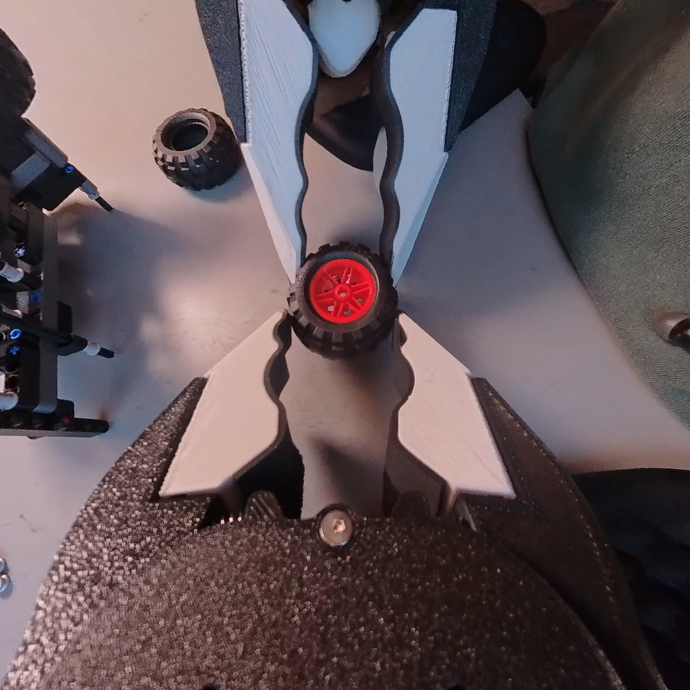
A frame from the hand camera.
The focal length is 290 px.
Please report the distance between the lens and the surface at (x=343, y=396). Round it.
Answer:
Approximately 6 inches
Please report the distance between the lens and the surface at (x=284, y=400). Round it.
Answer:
Approximately 6 inches
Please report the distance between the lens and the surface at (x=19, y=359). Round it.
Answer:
Approximately 5 inches
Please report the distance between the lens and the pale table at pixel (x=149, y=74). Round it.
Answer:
Approximately 10 inches
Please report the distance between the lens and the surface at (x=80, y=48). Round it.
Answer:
Approximately 11 inches
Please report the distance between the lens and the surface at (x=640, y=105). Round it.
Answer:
Approximately 5 inches
